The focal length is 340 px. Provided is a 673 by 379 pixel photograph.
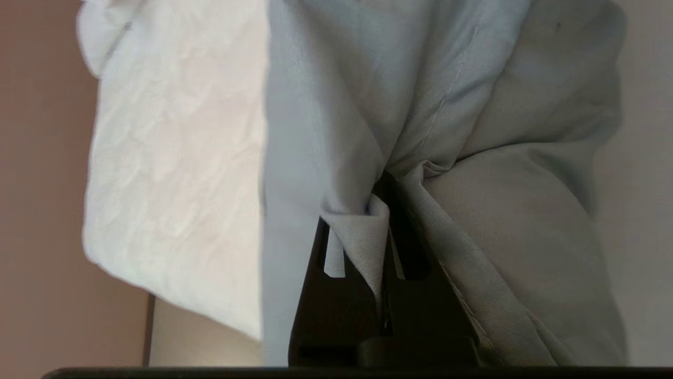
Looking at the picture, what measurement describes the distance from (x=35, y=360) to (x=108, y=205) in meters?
1.41

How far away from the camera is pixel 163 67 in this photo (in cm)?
97.0

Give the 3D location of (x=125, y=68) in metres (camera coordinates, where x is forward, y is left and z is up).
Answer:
(1.234, 0.780, 0.452)

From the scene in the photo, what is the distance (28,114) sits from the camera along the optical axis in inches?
75.14

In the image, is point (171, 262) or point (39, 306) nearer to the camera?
point (171, 262)

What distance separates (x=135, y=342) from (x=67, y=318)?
43.1 centimetres

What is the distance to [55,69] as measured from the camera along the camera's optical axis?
79.46 inches

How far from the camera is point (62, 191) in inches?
78.25

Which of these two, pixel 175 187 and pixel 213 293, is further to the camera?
pixel 175 187

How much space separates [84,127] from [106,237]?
1.38 metres

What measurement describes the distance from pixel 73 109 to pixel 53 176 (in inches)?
16.76

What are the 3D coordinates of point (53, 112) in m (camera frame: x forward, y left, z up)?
(1.994, 1.687, 0.469)

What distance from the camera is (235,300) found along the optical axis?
22.99 inches

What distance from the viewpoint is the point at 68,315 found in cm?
195.7

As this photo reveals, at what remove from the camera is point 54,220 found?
1.95 m

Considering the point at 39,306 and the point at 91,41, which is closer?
the point at 91,41

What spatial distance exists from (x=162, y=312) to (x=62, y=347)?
0.53m

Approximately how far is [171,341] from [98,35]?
179.7 cm

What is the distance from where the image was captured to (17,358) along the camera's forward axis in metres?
1.79

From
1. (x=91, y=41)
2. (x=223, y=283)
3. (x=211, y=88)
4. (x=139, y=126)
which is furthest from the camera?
(x=91, y=41)

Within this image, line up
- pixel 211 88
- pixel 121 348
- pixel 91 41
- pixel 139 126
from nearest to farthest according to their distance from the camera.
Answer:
pixel 211 88, pixel 139 126, pixel 91 41, pixel 121 348

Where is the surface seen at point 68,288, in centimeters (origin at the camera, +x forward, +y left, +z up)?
(196.7, 157.7, -57.1)

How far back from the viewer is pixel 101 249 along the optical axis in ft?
3.80
